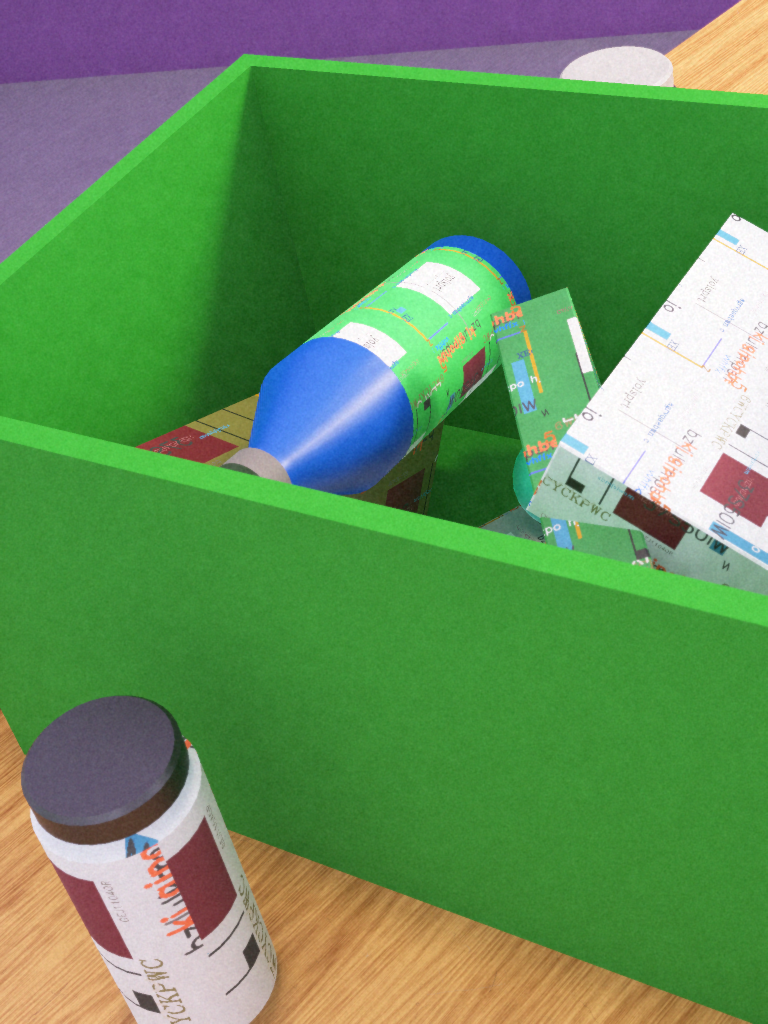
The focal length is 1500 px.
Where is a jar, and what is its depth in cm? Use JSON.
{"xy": [149, 863], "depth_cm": 51.7}
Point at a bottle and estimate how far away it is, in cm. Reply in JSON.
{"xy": [383, 371], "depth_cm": 62.6}
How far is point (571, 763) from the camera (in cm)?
51.1
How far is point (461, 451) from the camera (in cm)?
84.6
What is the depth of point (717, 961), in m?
0.549
